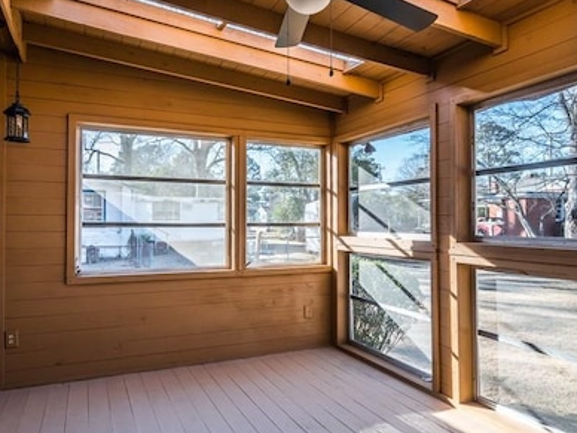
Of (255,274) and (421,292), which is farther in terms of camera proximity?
(255,274)

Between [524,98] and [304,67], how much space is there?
182 centimetres

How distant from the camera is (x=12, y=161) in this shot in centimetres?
379

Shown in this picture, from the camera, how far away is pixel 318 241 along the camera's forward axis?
4964 millimetres

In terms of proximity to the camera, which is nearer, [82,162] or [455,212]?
[455,212]

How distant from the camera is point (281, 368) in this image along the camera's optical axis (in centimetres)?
418

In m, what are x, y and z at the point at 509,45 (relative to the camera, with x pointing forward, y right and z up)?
(2.86, 1.39, 1.08)

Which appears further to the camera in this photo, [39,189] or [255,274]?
[255,274]

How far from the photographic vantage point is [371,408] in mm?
3302

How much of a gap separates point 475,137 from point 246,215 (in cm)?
221

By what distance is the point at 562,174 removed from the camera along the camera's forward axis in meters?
2.60

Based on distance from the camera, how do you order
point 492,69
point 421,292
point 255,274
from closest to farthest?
point 492,69, point 421,292, point 255,274

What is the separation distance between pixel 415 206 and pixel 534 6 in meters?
1.70

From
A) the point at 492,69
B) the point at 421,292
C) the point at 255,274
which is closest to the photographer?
the point at 492,69

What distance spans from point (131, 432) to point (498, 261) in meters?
2.52

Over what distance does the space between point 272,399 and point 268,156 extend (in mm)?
2278

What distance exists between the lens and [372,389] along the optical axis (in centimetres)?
366

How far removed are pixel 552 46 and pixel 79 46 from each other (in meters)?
3.28

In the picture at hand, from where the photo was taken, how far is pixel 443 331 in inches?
135

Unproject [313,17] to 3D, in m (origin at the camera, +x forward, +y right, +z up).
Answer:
(3.10, 0.17, 1.32)

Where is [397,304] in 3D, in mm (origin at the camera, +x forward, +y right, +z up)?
(4085, 957, -760)

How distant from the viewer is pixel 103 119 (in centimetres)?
401

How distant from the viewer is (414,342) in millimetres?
3892
